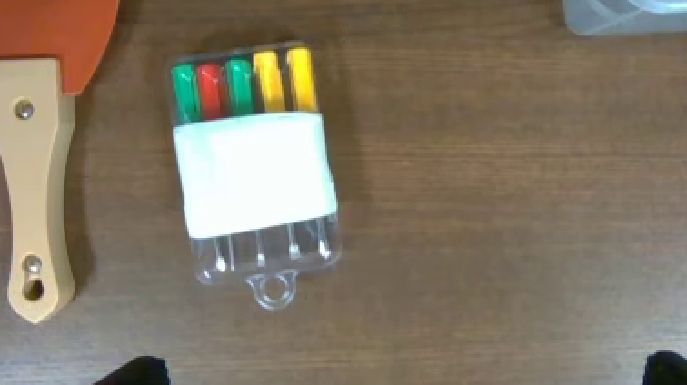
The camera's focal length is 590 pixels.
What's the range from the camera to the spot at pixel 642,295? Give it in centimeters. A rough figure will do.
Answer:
30
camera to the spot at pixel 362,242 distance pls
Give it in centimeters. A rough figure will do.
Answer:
31
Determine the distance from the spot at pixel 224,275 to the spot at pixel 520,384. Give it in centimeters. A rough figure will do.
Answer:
16
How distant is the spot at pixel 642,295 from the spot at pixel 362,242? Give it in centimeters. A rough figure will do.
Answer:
15
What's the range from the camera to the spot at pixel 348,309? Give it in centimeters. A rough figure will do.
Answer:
31
